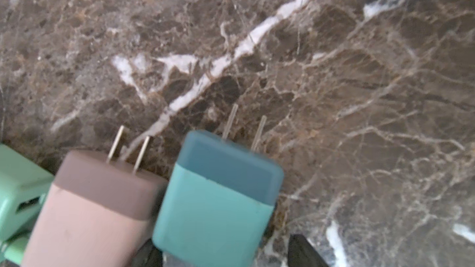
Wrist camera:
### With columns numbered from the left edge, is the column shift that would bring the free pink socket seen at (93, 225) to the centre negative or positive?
Positive.

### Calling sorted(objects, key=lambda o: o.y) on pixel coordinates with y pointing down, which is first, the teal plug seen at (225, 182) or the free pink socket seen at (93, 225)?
The teal plug.

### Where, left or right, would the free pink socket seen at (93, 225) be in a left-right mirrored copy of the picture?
Right.

